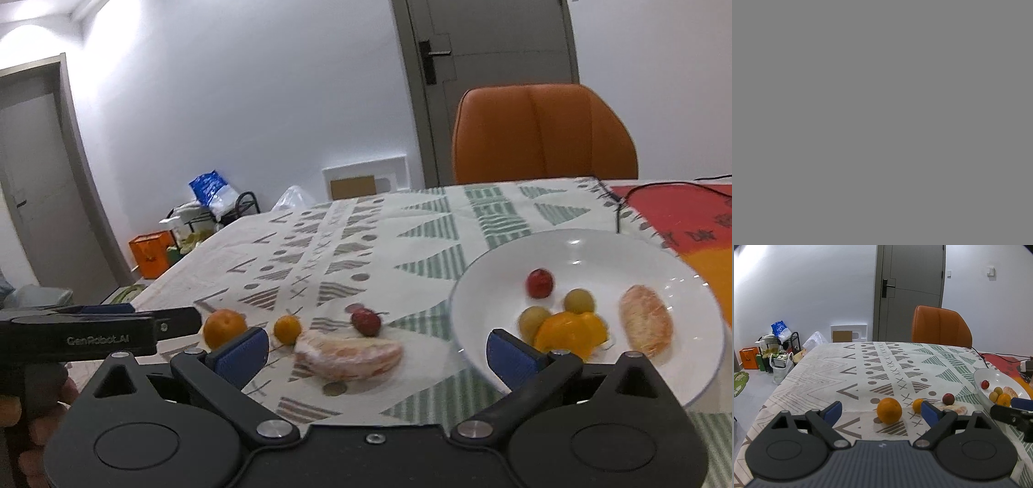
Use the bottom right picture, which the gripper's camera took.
Need depth of the grey door located at x=910, y=291 from the camera. Reply in plain English.

1.470 metres.

Give me the direct distance from the big orange located at x=889, y=410 to the grey door located at x=910, y=291. Reply in plain English.

About 1.650 metres.

Let's figure out how wide the big orange located at x=889, y=410 is. Reply in plain English.

Best guess: 0.039 metres.

